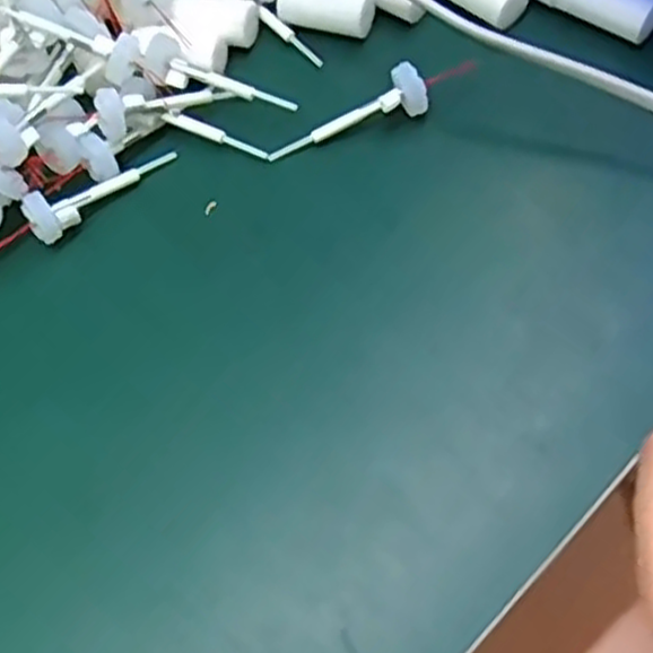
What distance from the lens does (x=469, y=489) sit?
0.887ft

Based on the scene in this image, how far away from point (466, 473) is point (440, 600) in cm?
4.1

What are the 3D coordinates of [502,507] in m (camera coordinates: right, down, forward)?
(0.056, 0.058, 0.267)

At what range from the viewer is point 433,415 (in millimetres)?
284

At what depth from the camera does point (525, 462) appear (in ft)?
0.901

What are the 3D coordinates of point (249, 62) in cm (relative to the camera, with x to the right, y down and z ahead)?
(-3.5, -11.9, 37.4)

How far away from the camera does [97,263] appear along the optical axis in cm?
32.5

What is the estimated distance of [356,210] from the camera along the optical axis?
1.082 ft

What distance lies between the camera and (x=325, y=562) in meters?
0.264

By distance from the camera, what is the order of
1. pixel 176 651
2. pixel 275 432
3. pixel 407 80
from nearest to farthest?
1. pixel 176 651
2. pixel 275 432
3. pixel 407 80

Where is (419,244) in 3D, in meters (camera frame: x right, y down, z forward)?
(0.036, -0.031, 0.319)

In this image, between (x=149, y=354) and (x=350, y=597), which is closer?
(x=350, y=597)

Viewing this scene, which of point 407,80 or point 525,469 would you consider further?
point 407,80

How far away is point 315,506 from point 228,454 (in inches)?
1.41

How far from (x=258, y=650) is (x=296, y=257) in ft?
0.470

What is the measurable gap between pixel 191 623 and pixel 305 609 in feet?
0.121

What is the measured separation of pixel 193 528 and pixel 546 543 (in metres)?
0.114

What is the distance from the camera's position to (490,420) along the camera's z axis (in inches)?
11.13

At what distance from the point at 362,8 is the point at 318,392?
176 millimetres

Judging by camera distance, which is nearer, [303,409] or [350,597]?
[350,597]

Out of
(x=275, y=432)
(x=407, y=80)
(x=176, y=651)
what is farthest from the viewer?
(x=407, y=80)

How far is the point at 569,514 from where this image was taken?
265 millimetres

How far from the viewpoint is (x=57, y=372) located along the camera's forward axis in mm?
306
